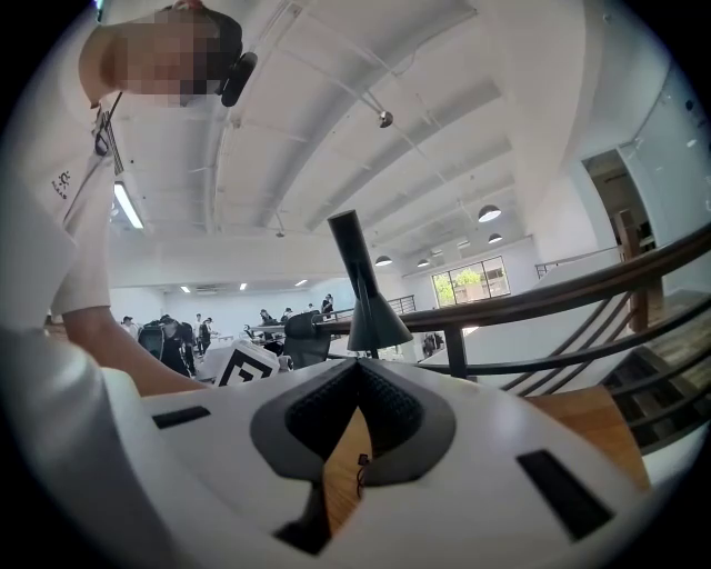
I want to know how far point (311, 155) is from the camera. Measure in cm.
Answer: 229.6 cm
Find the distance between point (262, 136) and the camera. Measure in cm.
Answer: 187.5 cm
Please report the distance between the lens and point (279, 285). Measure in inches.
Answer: 196.5 in
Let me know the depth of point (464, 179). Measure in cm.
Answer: 351.4 cm
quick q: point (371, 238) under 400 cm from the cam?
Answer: No
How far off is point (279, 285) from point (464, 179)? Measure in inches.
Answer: 239.3 in
